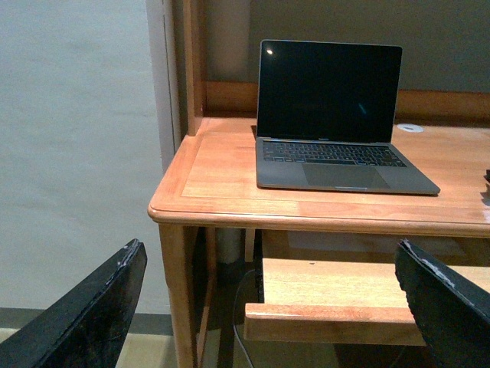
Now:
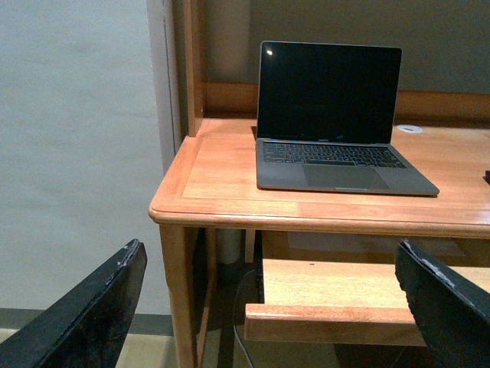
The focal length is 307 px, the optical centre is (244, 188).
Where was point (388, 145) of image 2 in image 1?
[389, 144]
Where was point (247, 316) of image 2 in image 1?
[247, 315]
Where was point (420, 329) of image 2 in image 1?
on the gripper
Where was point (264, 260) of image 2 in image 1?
[264, 259]
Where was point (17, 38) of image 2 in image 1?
[15, 36]
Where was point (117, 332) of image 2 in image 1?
on the gripper
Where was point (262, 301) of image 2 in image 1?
[261, 301]
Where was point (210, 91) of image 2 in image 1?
[209, 90]
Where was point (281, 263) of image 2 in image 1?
[281, 262]
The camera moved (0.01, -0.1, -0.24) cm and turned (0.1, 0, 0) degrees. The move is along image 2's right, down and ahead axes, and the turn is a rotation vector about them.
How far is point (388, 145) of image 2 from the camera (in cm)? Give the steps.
In image 1: (389, 144)
Lens distortion: small
Without the rotation = (389, 144) rotated by (-0.1, 0, 0) degrees = (389, 145)
Disparity in x = 389 - 388 = 1 px, too small to triangulate
Depth: about 63.2 cm
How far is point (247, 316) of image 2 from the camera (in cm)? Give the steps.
In image 1: (247, 315)
Lens distortion: small
Without the rotation = (247, 315) rotated by (-0.1, 0, 0) degrees = (247, 316)
Disparity in x = 247 - 247 = 0 px, too small to triangulate
Depth: about 33.7 cm
